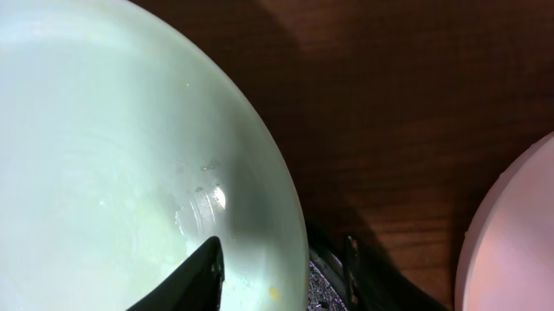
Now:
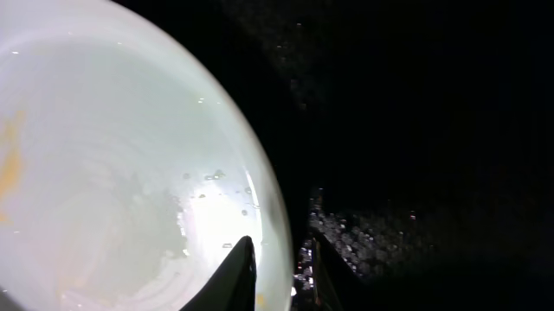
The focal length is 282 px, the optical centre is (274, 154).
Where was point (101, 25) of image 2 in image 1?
out of view
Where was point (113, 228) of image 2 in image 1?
out of view
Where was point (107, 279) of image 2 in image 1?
out of view
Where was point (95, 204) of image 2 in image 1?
out of view
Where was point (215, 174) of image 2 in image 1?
moved
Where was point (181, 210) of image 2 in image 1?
moved
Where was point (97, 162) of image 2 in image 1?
out of view
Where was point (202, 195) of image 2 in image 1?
moved
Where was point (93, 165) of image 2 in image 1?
out of view
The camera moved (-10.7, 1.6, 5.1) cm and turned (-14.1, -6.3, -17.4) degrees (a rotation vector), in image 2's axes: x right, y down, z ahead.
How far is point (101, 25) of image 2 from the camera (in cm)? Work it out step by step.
Same point in image 1: out of view, so can't triangulate
Estimated depth ≈ 10.6 cm
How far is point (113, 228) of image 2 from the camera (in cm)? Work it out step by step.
Same point in image 1: out of view, so can't triangulate
Estimated depth ≈ 12.8 cm
